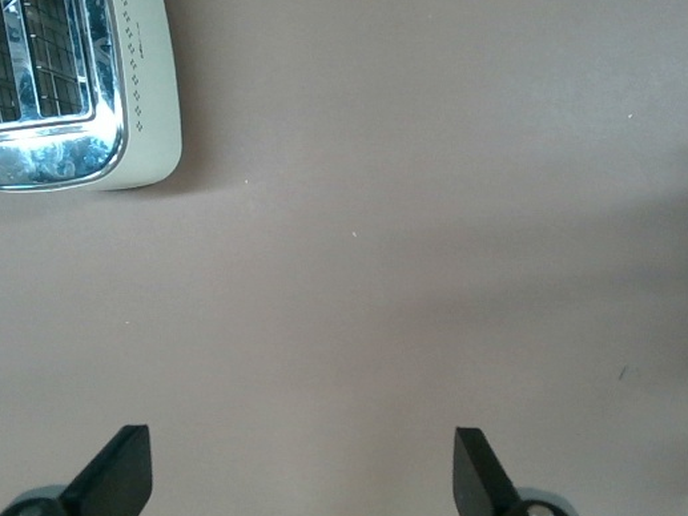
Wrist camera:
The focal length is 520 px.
Estimate the camera's range to pixel (220, 411). Tell me briefly. Answer: 25.0 inches from the camera.
Need depth of pixel (648, 391) from the camera. Answer in a sentence. Answer: The depth is 25.0 inches.
Depth of pixel (217, 142) from the viewer? Tell me briefly. Answer: Roughly 23.2 inches from the viewpoint.
